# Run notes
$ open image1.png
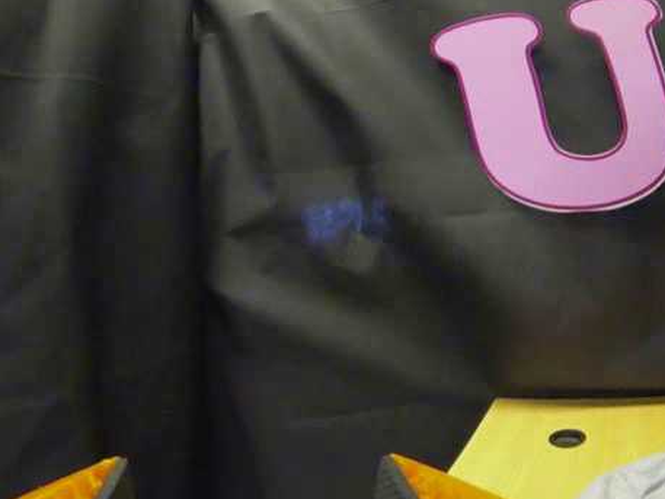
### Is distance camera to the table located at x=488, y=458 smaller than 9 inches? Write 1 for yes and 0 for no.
0

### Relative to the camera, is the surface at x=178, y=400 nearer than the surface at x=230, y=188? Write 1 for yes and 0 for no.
1

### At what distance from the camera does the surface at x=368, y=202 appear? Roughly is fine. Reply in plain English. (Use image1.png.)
The surface at x=368, y=202 is at a depth of 27 inches.

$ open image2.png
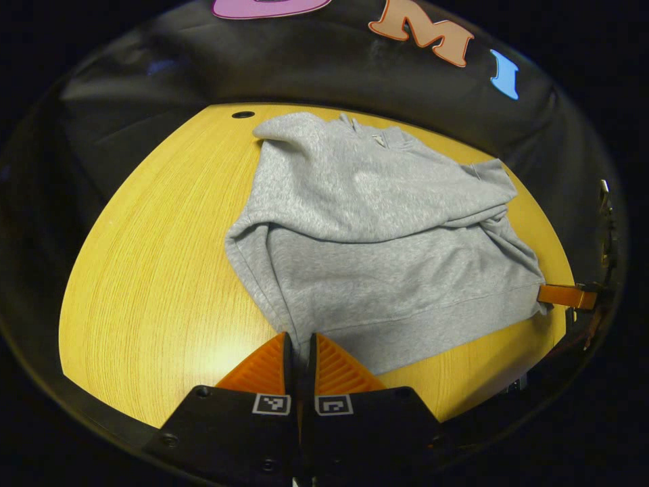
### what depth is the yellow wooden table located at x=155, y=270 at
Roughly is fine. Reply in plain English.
The distance between the lens and the yellow wooden table located at x=155, y=270 is 6 inches.

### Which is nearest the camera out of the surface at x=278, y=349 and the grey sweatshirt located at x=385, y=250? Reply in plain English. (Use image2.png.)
The nearer to the camera, of the surface at x=278, y=349 and the grey sweatshirt located at x=385, y=250, is the surface at x=278, y=349.

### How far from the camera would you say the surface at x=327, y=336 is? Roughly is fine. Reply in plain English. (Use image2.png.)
From the look of it, the surface at x=327, y=336 is 6 inches from the camera.

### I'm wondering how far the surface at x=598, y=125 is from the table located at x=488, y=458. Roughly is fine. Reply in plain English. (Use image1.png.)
Measured in 3D, the distance from the table located at x=488, y=458 to the surface at x=598, y=125 is 20 inches.

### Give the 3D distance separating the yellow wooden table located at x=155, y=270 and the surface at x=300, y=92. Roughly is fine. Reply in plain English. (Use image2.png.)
The real-world distance between the yellow wooden table located at x=155, y=270 and the surface at x=300, y=92 is approximately 21 inches.

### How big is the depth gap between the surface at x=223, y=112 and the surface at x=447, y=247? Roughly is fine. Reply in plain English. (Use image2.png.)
Behind the surface at x=447, y=247, at a greater camera distance, sits the surface at x=223, y=112, by 6 inches.

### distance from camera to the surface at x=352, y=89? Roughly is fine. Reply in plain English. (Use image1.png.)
The surface at x=352, y=89 is at a depth of 25 inches.

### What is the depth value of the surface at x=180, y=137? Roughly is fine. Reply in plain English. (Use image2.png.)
Along the camera's viewing axis, the surface at x=180, y=137 is 12 inches out.

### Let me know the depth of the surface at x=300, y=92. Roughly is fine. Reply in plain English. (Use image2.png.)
The depth at the surface at x=300, y=92 is 17 inches.

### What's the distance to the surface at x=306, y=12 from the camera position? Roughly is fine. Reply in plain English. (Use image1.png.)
The distance from the camera to the surface at x=306, y=12 comes out to 25 inches.

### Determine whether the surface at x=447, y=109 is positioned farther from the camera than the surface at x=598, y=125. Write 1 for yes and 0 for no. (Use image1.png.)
1

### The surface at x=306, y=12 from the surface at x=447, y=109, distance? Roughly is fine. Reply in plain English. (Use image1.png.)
distance from the surface at x=306, y=12 to the surface at x=447, y=109 is roughly 11 inches

